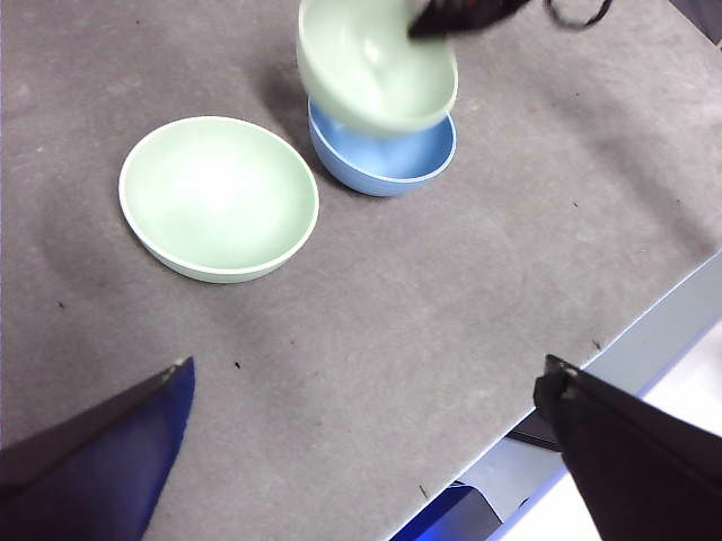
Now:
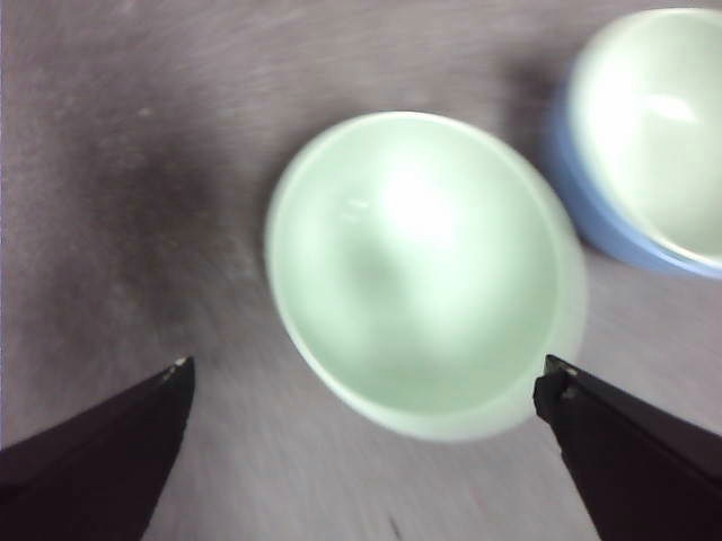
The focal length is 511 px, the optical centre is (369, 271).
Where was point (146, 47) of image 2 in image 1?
[33, 113]
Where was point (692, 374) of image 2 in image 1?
[436, 261]
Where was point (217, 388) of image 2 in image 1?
[106, 301]
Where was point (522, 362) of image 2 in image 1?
[297, 245]
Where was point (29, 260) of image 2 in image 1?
out of view
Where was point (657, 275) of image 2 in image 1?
[406, 208]
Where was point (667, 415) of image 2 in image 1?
on the gripper
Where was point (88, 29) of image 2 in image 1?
out of view
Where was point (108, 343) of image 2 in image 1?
[28, 283]
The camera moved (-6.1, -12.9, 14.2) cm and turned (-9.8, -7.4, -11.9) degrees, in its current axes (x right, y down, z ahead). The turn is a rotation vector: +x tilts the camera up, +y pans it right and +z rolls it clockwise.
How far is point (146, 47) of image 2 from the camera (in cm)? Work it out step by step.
Same point in image 1: (33, 113)
Lens distortion: small
With the camera's turn undone = (33, 113) rotated by (9.8, 7.4, 11.9) degrees = (146, -35)
Parallax in y = -35 − 47 = -82 px
Pixels from centre = -35 − 271 = -306 px
Depth = (focal length × move down − pixels from centre × move ahead) ÷ parallax = (511 × (-12.9) − (-306) × 14.2) ÷ (-82) = (-6591.9 − (-4345.2)) ÷ (-82) = -2246.7 ÷ (-82) = 27.4 cm
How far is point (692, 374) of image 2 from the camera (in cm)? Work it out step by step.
Same point in image 1: (436, 261)
Lens distortion: small
With the camera's turn undone = (436, 261) rotated by (9.8, 7.4, 11.9) degrees = (516, 193)
Parallax in y = 193 − 374 = -181 px
Pixels from centre = 193 − 271 = -78 px
Depth = (focal length × move down − pixels from centre × move ahead) ÷ parallax = (511 × (-12.9) − (-78) × 14.2) ÷ (-181) = (-6591.9 − (-1107.6)) ÷ (-181) = -5484.3 ÷ (-181) = 30.3 cm
